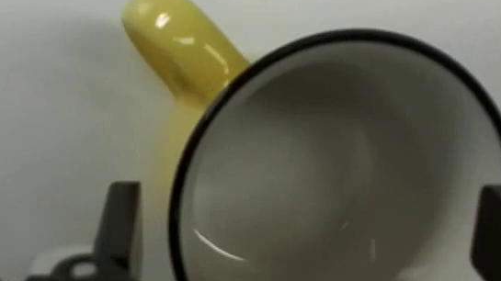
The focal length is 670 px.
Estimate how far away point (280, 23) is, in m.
0.26
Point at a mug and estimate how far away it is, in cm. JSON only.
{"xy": [336, 151], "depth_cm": 25.5}
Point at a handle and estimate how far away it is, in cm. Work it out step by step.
Location: (186, 48)
Edges: (152, 67), (208, 17)
Apparent size = sqrt((208 - 152)^2 + (67 - 17)^2) = 75 px
Physical size: about 2.6 cm
Distance from the camera = focal length * physical size / apparent size = 670 * 2.6 / 75 = 23.2 cm
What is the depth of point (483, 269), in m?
0.16
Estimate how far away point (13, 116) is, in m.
0.24
